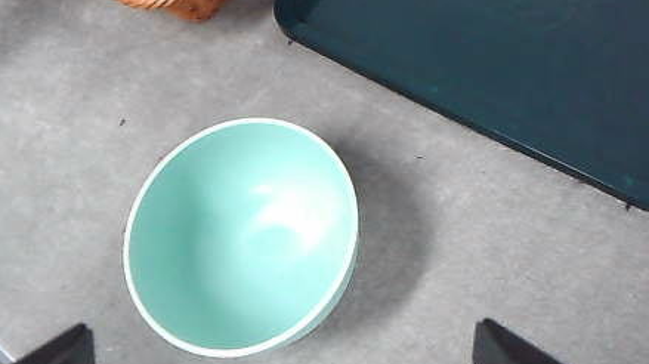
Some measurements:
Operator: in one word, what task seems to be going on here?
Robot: unclear
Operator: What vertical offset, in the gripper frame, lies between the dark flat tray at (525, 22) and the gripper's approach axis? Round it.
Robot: up 0.02 m
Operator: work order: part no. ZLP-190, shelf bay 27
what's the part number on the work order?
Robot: the part number is ZLP-190.
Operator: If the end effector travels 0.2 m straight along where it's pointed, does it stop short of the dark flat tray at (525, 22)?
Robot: yes
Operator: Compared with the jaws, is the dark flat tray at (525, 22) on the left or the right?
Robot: right
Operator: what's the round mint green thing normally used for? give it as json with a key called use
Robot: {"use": "holding food or small items"}
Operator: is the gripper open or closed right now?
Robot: open, fingers wide apart
